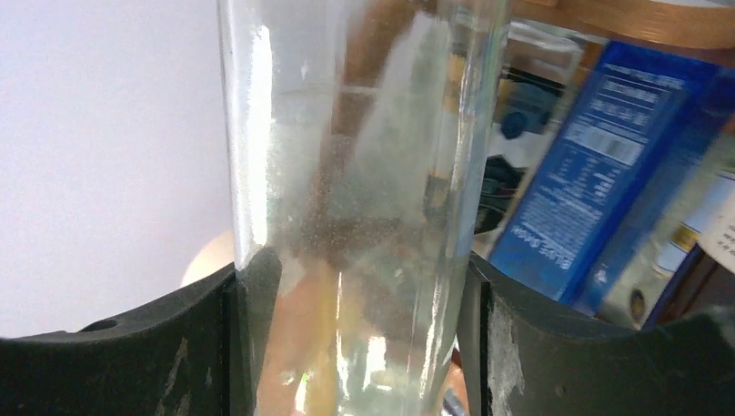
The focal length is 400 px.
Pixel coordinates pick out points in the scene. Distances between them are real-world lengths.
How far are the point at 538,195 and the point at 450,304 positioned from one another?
15.4 cm

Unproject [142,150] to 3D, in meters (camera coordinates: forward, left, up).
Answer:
(0.437, 0.247, 0.063)

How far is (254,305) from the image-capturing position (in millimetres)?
101

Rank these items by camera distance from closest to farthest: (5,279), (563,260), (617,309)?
(563,260), (617,309), (5,279)

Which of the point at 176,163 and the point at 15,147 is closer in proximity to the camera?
the point at 15,147

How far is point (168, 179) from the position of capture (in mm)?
477

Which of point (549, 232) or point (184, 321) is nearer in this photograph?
point (184, 321)

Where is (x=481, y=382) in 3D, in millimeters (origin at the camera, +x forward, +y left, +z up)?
(99, -29, -44)

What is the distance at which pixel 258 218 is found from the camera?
9.4 centimetres

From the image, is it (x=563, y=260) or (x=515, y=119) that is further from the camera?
(x=515, y=119)

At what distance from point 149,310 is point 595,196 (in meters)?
0.22

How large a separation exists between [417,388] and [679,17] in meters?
0.18

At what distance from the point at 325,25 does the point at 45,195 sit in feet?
1.53

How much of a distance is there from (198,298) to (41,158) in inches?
16.21

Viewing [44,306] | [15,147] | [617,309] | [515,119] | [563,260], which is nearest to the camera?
[563,260]

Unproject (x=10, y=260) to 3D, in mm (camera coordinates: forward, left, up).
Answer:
(437, 389, -57)

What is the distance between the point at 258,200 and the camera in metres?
0.09

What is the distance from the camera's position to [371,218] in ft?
0.31

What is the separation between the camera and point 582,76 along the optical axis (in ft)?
0.80

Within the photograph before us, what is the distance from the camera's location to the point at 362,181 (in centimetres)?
9.2

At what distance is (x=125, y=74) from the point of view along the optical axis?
1.249 ft

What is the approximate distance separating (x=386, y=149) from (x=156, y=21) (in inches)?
14.78

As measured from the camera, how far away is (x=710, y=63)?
0.18m
